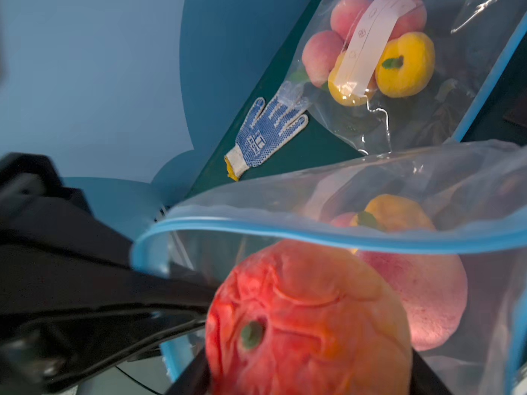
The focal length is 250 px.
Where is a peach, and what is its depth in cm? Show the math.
Pixel: (308, 312)
Edges: (205, 345), (410, 345)
Size in the image = 410 - 205 = 205 px
Physical size ≈ 6.1 cm
Depth = focal length * physical size / size in the image = 250 * 6.1 / 205 = 7.4 cm
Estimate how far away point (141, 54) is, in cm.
48.0
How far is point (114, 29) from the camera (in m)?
0.441
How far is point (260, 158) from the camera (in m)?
0.521
